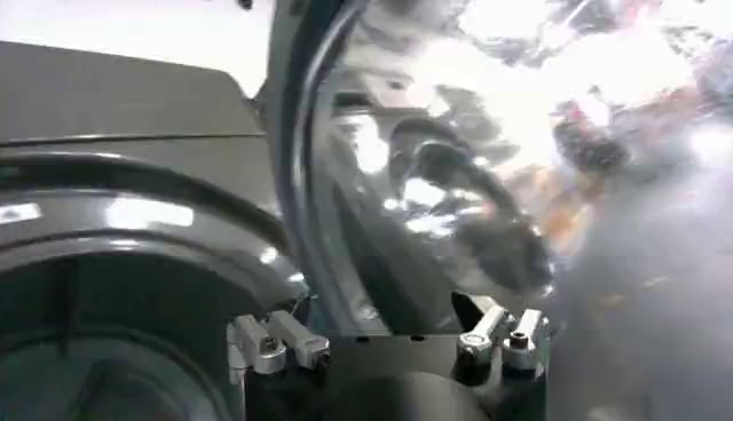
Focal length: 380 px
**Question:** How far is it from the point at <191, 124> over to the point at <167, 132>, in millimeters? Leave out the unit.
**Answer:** 45

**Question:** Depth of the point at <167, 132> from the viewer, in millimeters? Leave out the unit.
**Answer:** 495

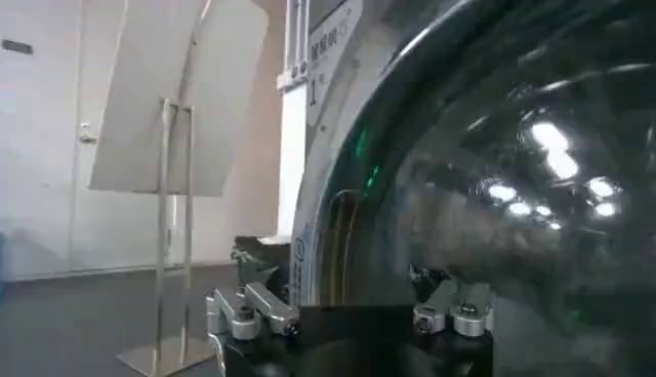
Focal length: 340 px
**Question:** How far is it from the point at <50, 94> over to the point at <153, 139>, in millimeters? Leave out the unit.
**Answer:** 1865

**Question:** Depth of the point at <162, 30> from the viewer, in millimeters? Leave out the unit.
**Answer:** 1196

